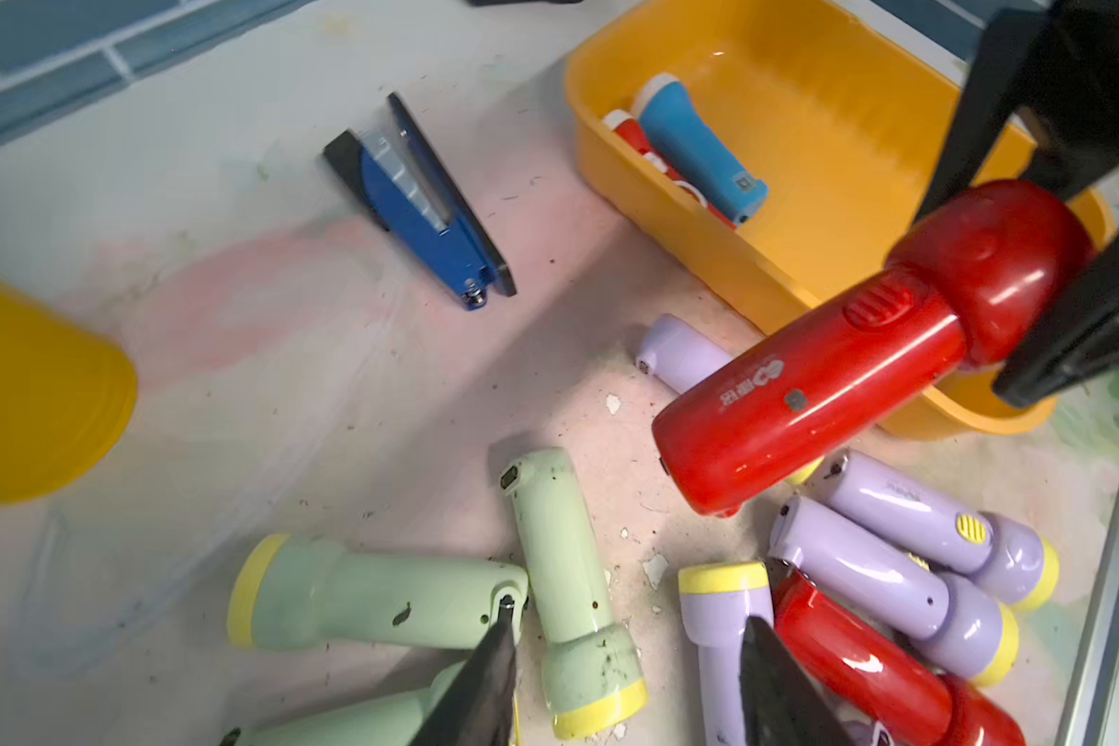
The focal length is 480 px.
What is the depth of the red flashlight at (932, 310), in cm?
12.0
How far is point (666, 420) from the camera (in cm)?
13.5
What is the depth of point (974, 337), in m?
0.12
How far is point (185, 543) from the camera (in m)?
0.24
